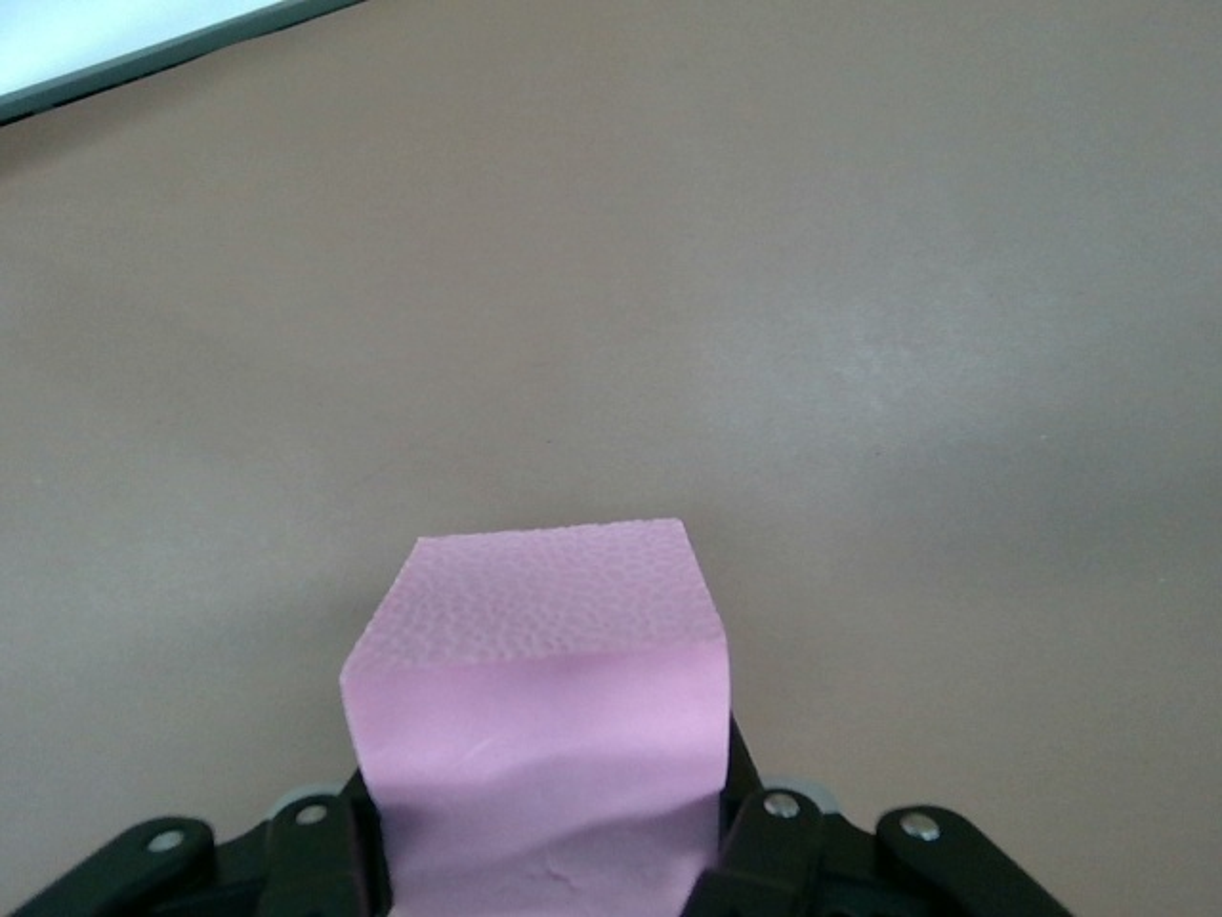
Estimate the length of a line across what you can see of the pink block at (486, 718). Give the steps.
True span ≈ 5.7 cm
Opposite edges: (348, 718), (728, 718)
Span in pixels = 728 - 348 = 380 px
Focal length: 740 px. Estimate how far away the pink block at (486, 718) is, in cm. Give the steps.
Depth = focal length · true span / span in pixels = 740 · 5.7 / 380 = 11.1 cm
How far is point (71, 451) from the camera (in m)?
0.404
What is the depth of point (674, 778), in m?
0.113
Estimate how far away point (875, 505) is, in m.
0.363
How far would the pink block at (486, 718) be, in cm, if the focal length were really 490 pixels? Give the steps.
Depth = focal length · true span / span in pixels = 490 · 5.7 / 380 = 7.3 cm
